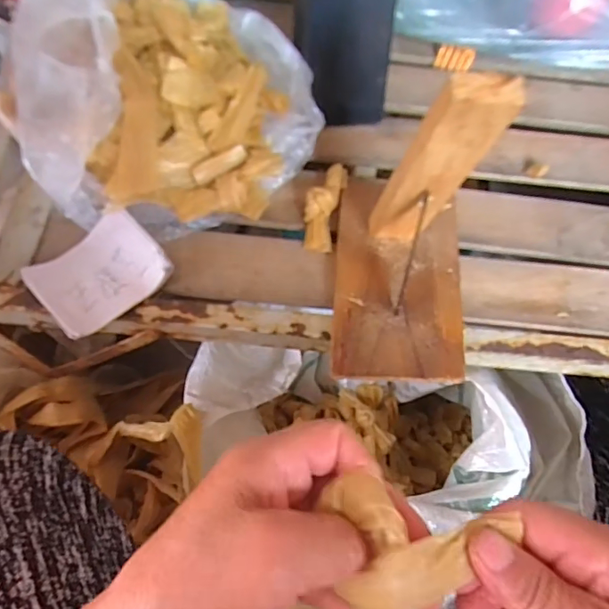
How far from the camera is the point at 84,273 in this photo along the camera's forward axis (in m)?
0.392

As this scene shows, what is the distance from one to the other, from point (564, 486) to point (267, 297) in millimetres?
324

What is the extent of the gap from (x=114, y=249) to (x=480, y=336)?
305mm

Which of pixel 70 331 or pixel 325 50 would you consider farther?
pixel 325 50

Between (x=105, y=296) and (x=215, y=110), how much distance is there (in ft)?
0.588

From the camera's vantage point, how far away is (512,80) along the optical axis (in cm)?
25.0

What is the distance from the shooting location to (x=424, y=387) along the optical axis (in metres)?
0.476

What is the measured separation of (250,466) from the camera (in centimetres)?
19.2

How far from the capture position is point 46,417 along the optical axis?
0.529 meters

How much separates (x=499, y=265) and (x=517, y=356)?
83 millimetres

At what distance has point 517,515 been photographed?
0.204 metres

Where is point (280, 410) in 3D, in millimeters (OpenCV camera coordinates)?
(-27, 119, 558)

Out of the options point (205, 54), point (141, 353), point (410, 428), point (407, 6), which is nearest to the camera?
point (205, 54)

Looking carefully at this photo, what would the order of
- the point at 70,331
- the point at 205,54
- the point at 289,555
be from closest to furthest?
the point at 289,555 → the point at 70,331 → the point at 205,54

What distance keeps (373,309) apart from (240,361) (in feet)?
0.628

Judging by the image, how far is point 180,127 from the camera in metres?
0.407

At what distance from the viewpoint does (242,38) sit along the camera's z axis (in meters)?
0.464

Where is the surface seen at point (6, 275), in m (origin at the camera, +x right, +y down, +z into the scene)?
(-0.235, -0.023, 0.391)

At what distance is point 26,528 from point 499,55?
1.911 ft

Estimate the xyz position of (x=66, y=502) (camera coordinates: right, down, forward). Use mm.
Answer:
(-163, 136, 338)

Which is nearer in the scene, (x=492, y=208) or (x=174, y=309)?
(x=174, y=309)

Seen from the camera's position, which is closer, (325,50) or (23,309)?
(23,309)

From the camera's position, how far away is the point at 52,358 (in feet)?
1.751
